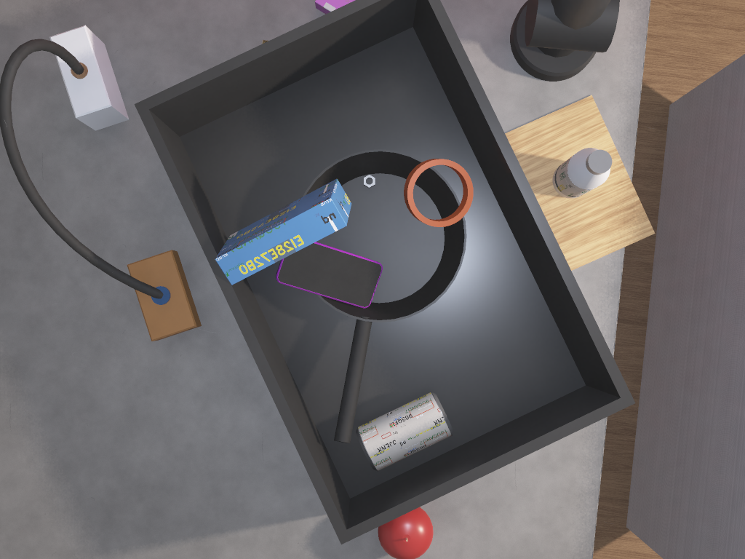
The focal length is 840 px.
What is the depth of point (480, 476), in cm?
102.5
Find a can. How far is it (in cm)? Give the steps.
Pixel: (404, 431)
Edge pixels: (364, 450), (444, 412)
Apparent span = sqrt((444 - 364)^2 + (450 - 412)^2) = 89 px
Real span: about 12.0 cm
Depth = focal length * real span / apparent span = 840 * 12.0 / 89 = 113.3 cm
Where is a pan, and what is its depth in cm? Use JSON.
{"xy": [393, 244], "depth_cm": 119.8}
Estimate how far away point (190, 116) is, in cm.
113.9
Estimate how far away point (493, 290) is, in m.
1.200
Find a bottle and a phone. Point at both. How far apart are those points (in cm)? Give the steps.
Bottle: pixel (582, 172), depth: about 107.9 cm
Phone: pixel (331, 274), depth: about 114.8 cm
Offset across the image: about 35.2 cm
Depth offset = 114.8 - 107.9 = 6.9 cm
Straight-line distance = sqrt(offset across the image^2 + depth offset^2) = sqrt(35.2^2 + 6.9^2) = 35.9 cm
